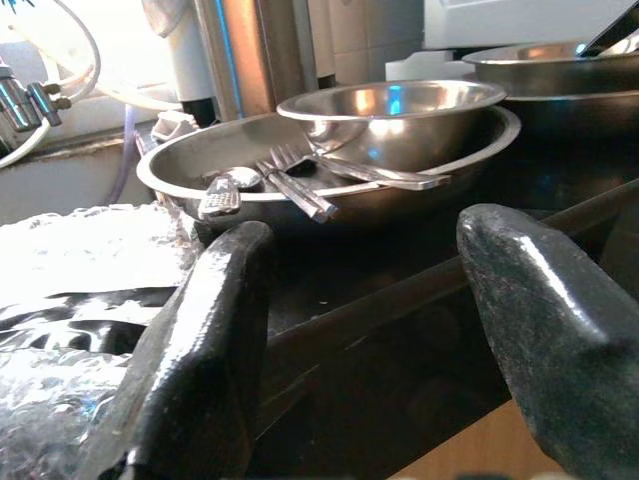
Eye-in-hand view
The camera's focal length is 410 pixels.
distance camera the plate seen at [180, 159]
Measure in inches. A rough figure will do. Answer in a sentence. The plate seen at [180, 159] has a depth from the camera of 9 in.
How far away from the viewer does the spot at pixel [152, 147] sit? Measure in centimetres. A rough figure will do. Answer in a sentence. The camera is separated from the spot at pixel [152, 147] by 41 cm.
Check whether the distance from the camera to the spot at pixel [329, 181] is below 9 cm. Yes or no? No
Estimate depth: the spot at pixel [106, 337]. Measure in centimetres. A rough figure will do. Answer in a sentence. Seen from the camera, the spot at pixel [106, 337] lies at a depth of 11 cm.
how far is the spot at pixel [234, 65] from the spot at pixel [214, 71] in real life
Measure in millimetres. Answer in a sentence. The real-world distance between the spot at pixel [214, 71] and the spot at pixel [234, 65] is approximately 23 mm.
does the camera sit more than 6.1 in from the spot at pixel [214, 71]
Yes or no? Yes
